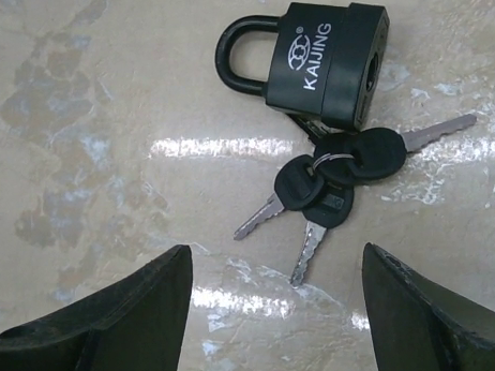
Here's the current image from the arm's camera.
1. Suppose the image is rotated 180 degrees. Which of the key at (x=325, y=216) or the black padlock would end up nearer the top edge?
(a) the black padlock (b) the key
b
2. Which half of the photo should I crop off to keep the key at (x=325, y=216), right or left?
(a) left (b) right
a
3. To slip past the key at (x=325, y=216) without contact, should the gripper travel along the left or right part of the frame?
(a) left (b) right
a
